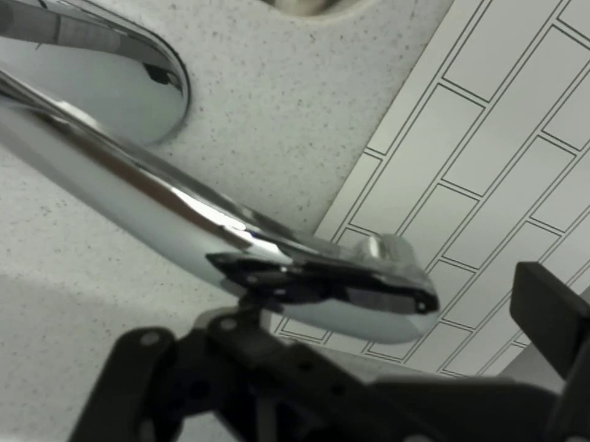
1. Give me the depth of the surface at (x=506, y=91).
24.4cm
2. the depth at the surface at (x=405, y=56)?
22.9cm
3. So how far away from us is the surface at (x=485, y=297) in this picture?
33.4cm
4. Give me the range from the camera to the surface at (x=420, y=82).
23.6cm
